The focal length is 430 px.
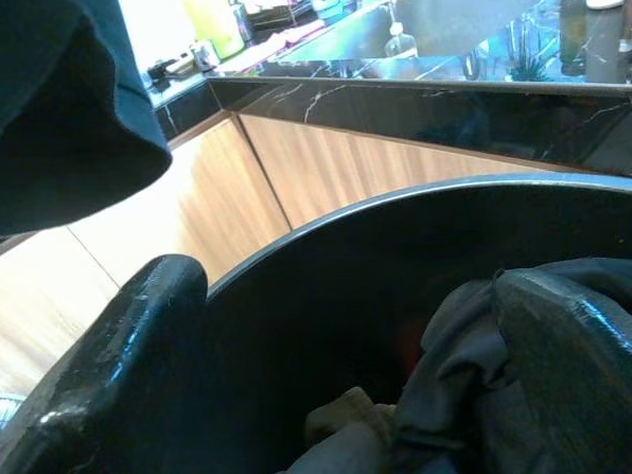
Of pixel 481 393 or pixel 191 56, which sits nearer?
pixel 481 393

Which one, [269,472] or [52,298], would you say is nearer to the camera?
[269,472]

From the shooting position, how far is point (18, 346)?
3.417 feet

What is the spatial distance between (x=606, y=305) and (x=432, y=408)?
0.163m

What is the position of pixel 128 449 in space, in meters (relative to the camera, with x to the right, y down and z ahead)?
(-0.028, 0.031, 0.062)

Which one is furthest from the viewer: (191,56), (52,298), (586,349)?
(191,56)

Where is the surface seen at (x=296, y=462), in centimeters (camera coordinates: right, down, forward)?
(-1.3, 14.0, 26.3)

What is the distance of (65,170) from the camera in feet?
0.557

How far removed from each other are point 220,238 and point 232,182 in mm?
169

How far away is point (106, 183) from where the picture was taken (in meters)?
0.191

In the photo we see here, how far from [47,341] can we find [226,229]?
544mm

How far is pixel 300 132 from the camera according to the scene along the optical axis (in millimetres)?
921

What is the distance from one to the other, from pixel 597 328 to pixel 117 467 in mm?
76

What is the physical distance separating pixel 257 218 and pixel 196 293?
3.998 feet

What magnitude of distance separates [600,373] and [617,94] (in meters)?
0.423

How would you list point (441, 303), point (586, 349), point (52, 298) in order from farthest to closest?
point (52, 298)
point (441, 303)
point (586, 349)

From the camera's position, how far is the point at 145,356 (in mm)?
66

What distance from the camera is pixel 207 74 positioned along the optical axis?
1176 millimetres

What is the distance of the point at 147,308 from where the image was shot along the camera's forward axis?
7.2cm

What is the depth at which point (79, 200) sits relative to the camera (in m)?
0.182

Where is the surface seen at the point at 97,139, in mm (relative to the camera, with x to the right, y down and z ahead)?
(-91, -40, 175)

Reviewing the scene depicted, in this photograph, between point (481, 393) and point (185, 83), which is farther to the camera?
point (185, 83)

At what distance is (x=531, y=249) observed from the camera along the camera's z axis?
228 millimetres
